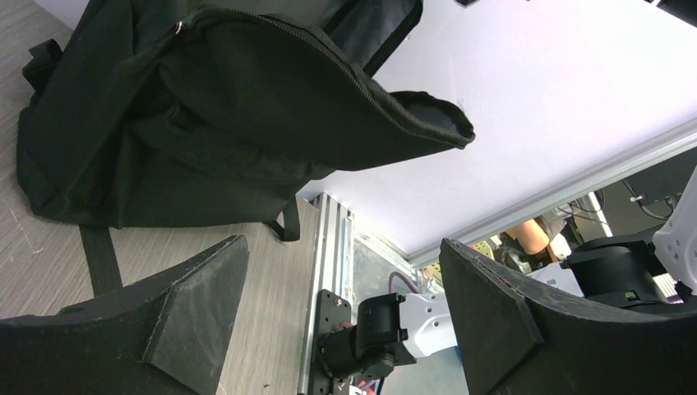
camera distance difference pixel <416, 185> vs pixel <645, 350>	648 mm
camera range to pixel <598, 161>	645 mm
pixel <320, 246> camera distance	626 mm
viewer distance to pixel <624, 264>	349 mm
